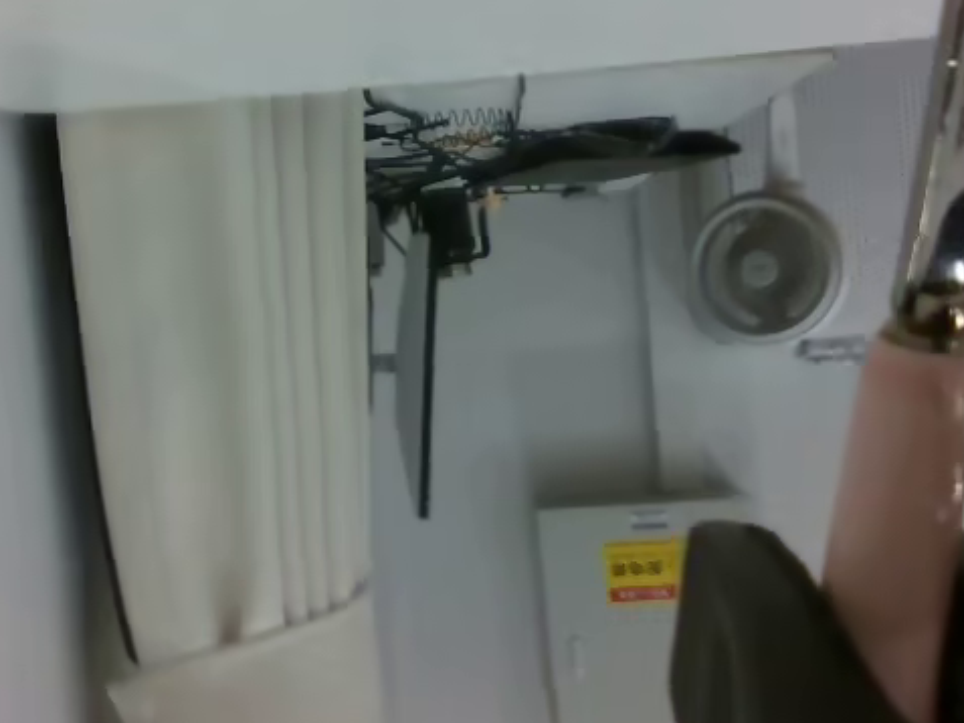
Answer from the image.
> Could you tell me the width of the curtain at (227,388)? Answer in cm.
~17.5 cm
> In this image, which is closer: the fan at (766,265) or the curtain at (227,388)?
the curtain
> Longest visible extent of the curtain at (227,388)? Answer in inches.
~12.5 in
